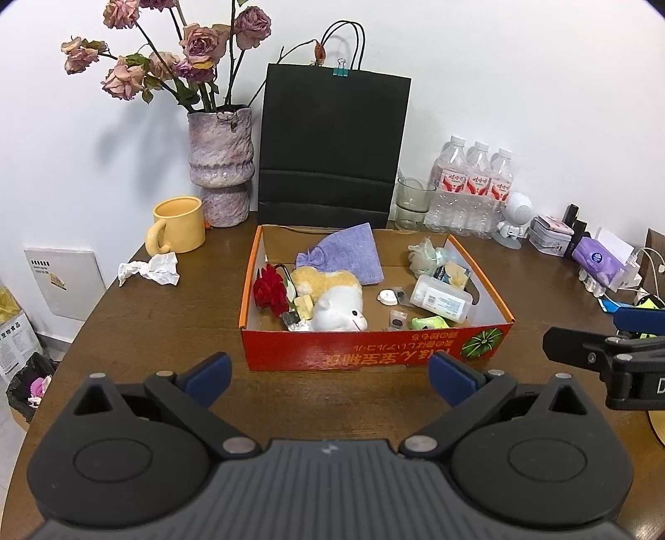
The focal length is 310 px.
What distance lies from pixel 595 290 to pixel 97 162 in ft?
4.28

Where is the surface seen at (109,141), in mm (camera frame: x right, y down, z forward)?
(-562, -349, 580)

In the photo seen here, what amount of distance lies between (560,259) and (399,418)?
683 millimetres

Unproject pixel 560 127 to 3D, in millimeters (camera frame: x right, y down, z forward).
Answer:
(582, -386, 560)

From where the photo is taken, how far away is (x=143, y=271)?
0.45 metres

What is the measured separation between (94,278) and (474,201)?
1.15m

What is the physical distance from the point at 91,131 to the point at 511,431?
93.1 cm

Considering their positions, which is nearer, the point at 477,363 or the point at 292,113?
the point at 477,363

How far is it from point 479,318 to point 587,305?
368 mm

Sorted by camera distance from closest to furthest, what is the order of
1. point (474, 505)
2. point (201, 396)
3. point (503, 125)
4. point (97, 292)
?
point (474, 505) → point (201, 396) → point (503, 125) → point (97, 292)

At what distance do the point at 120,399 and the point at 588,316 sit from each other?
0.74m

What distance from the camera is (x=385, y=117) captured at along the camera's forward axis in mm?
488

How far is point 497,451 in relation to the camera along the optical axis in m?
0.05

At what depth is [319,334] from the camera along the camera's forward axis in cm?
30.9

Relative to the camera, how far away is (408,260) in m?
0.54

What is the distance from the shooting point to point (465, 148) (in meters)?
0.62

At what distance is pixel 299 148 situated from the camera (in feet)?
1.73

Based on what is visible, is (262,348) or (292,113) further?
(292,113)

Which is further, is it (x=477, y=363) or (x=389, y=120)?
(x=389, y=120)

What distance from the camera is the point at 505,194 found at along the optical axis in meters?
0.62

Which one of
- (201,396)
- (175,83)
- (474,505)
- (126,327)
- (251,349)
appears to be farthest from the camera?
(175,83)

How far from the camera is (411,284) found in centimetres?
51.1

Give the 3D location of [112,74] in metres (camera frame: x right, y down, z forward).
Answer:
(-0.329, -0.308, 0.300)
